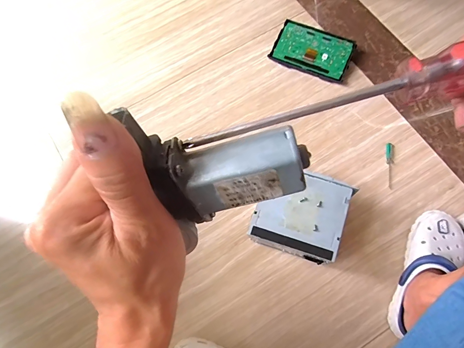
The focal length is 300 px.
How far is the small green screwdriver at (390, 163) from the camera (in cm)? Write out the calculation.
Opposite edges: (391, 142), (389, 188)
Actual size across the line of sight ≈ 11.0 cm
Size in the image = sqrt((391 - 389)^2 + (188 - 142)^2) = 46 px
Depth = focal length * actual size / size in the image = 300 * 11.0 / 46 = 71.7 cm
